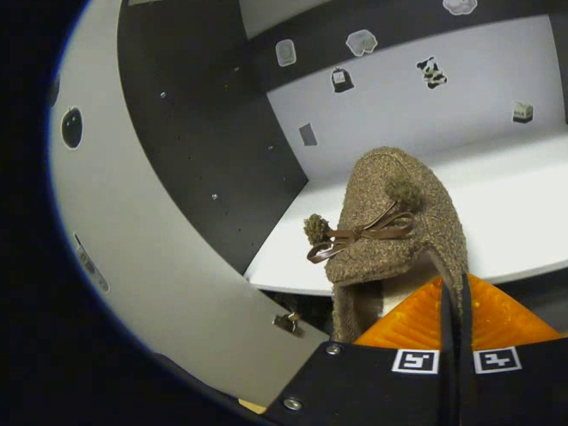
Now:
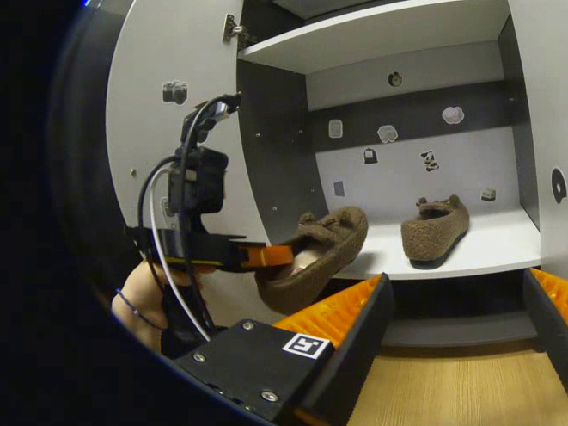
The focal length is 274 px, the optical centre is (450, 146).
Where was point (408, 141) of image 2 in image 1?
[394, 48]
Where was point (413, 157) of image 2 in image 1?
[406, 70]
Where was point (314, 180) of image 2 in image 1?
[270, 131]
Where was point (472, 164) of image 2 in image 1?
[494, 71]
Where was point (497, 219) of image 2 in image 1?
[545, 152]
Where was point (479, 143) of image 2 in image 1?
[503, 40]
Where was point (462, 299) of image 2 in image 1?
hidden
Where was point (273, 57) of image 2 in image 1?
out of view
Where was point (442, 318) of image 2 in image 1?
hidden
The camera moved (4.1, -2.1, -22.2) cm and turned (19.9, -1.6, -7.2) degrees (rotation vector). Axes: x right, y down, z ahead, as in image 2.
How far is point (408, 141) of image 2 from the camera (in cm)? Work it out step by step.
Match in image 1: (394, 48)
Lens distortion: too large to triangulate
Depth by eye: about 65.8 cm
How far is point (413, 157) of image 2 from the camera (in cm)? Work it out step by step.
Match in image 1: (406, 70)
Lens distortion: too large to triangulate
Depth by eye: about 66.2 cm
